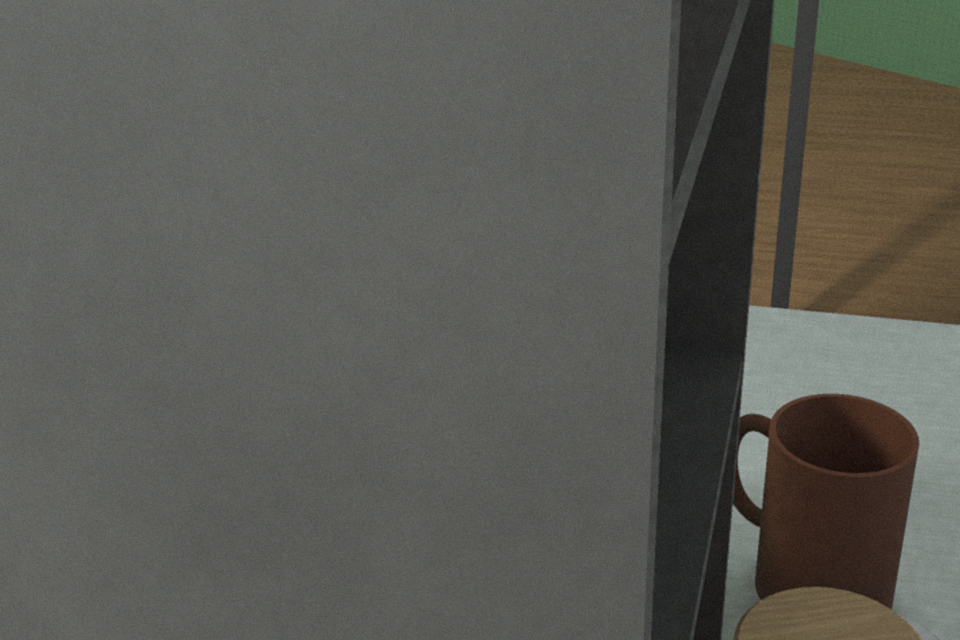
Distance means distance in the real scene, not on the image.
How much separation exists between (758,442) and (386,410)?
649 millimetres

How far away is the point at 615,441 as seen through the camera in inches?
9.65

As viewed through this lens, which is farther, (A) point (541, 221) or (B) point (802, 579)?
(B) point (802, 579)

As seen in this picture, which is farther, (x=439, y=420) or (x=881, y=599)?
(x=881, y=599)

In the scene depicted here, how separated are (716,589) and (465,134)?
1.489 feet

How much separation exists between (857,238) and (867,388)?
234.0cm

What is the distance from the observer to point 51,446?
0.929 ft

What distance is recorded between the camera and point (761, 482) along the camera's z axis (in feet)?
2.733

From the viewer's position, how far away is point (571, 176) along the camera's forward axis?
221 mm

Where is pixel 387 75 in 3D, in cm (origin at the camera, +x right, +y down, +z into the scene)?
(-1.5, -4.0, 22.1)

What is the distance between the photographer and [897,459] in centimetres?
71.5

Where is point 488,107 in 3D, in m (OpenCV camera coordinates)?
(0.001, -0.035, 0.219)

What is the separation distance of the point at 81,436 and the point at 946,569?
603 millimetres

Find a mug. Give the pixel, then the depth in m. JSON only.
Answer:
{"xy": [829, 506], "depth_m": 0.675}

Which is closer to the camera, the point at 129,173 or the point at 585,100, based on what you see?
the point at 585,100

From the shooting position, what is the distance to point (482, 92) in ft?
0.715

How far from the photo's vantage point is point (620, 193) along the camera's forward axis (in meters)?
0.220

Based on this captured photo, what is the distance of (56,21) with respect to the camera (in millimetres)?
232
